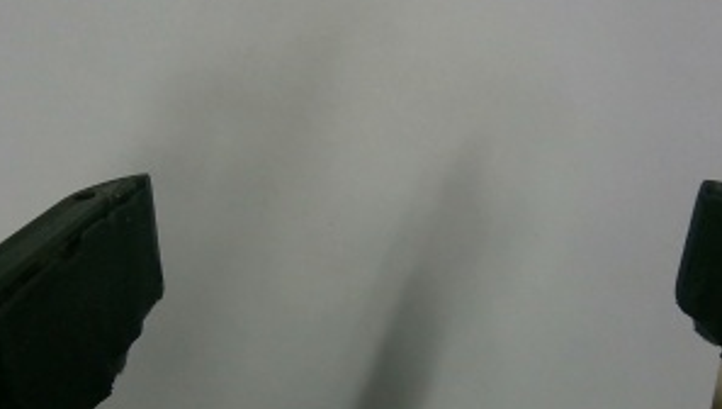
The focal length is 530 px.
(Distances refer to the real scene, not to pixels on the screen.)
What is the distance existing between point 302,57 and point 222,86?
0.032m

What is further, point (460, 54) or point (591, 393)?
point (460, 54)

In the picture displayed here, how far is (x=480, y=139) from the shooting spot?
7.73 inches

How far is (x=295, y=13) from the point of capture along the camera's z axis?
207mm

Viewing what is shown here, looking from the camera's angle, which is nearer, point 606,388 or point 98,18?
point 606,388

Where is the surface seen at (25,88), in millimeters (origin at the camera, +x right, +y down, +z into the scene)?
(-125, -43, 195)

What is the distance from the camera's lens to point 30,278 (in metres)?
0.063

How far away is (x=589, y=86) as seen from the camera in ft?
0.666

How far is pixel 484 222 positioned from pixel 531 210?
0.018 m

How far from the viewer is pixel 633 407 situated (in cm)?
17.5

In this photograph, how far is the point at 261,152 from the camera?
0.631 feet

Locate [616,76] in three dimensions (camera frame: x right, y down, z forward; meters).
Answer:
(0.101, -0.051, 0.205)

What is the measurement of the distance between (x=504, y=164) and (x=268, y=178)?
0.284 feet

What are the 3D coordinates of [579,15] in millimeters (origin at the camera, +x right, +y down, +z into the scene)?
(90, -77, 211)

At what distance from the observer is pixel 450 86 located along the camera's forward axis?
20.1cm

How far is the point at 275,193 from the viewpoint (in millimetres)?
188

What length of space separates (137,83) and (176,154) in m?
0.033

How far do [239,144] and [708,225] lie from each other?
151 millimetres

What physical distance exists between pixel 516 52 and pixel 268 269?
0.127m

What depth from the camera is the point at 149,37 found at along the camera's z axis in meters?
0.202
